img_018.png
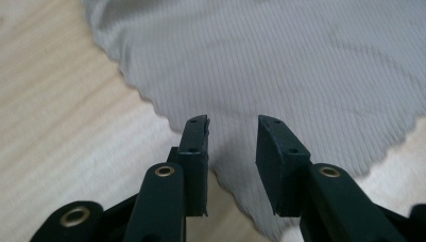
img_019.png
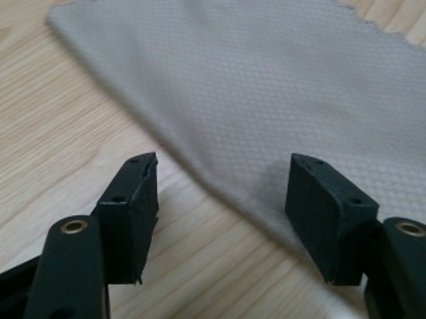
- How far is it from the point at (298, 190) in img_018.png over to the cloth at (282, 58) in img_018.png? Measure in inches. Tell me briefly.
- 3.7in
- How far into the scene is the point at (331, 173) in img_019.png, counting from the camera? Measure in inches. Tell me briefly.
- 3.2in.
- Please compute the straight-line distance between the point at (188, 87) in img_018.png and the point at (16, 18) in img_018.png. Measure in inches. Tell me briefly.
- Around 5.4in.
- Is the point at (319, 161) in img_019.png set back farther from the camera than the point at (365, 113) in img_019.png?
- No.
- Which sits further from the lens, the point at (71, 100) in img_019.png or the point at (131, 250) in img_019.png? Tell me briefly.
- Probably the point at (71, 100) in img_019.png.
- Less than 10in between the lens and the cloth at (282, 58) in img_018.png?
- Yes.
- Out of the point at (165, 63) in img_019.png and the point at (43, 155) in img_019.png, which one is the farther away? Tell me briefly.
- Probably the point at (165, 63) in img_019.png.
